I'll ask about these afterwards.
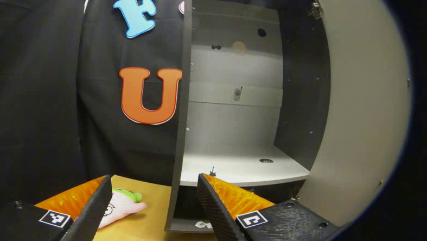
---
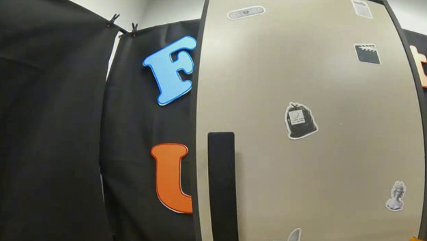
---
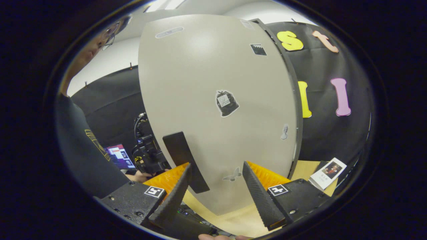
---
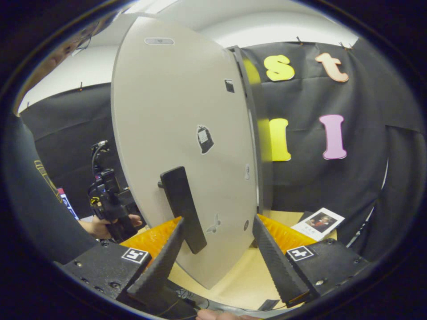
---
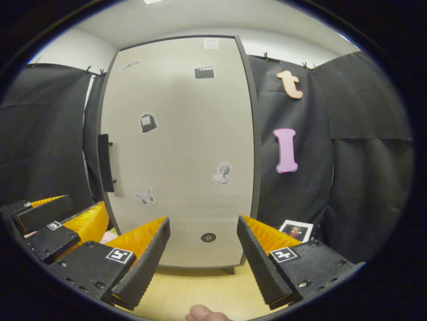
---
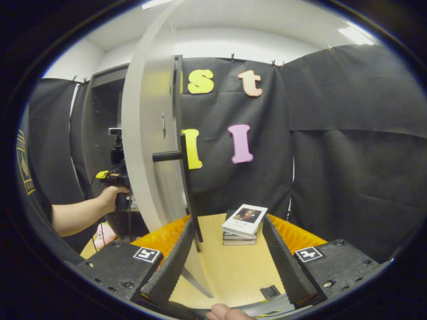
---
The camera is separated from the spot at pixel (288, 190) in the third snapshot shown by 61 millimetres.
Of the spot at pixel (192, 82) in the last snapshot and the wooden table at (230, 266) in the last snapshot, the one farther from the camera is the spot at pixel (192, 82) in the last snapshot.
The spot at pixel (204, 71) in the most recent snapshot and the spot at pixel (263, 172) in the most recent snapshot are 927 millimetres apart.
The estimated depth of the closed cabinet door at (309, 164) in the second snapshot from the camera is 229 millimetres.
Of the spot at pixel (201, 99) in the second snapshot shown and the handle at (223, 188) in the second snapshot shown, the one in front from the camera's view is the handle at (223, 188) in the second snapshot shown.
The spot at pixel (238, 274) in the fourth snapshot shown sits 415 millimetres from the camera.
